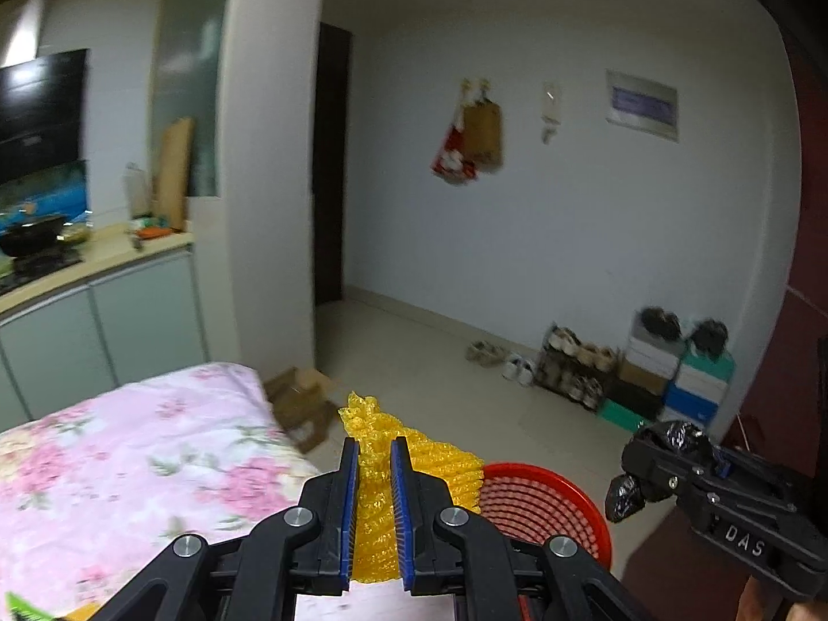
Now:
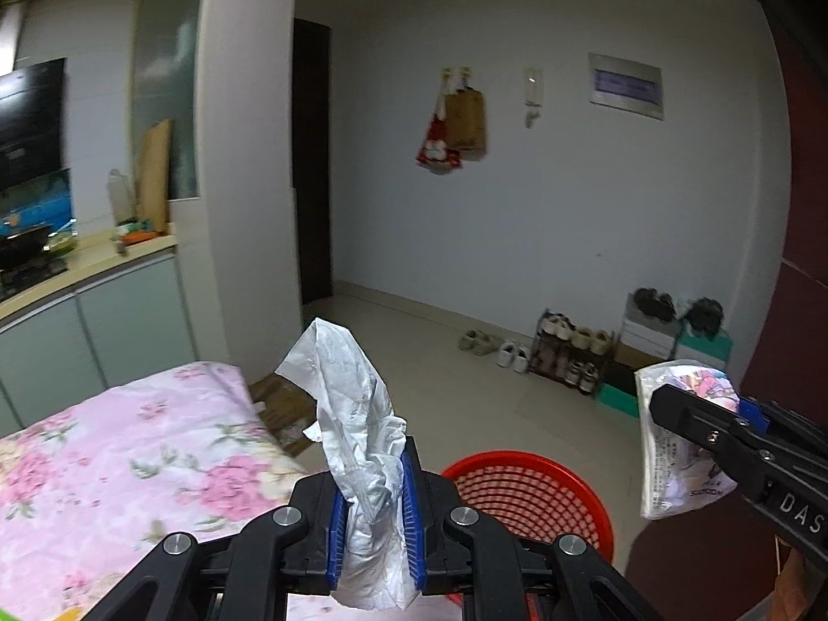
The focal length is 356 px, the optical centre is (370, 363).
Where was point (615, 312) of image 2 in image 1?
[621, 329]
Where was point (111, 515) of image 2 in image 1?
[130, 510]
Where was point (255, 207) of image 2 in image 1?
[274, 210]
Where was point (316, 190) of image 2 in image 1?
[331, 194]
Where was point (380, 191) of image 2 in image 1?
[394, 198]
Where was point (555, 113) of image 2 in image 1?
[572, 129]
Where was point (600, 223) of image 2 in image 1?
[611, 240]
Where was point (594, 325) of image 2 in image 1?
[600, 341]
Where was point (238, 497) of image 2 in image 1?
[258, 498]
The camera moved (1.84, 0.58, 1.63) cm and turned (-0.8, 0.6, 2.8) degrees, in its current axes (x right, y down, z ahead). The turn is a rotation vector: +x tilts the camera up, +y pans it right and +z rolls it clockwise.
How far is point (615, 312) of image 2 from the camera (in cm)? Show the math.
Same point in image 1: (621, 329)
Lens distortion: too large to triangulate
Depth by eye ≈ 149.7 cm
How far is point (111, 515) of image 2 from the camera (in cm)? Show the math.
Same point in image 1: (130, 510)
Lens distortion: too large to triangulate
Depth by eye ≈ 25.9 cm
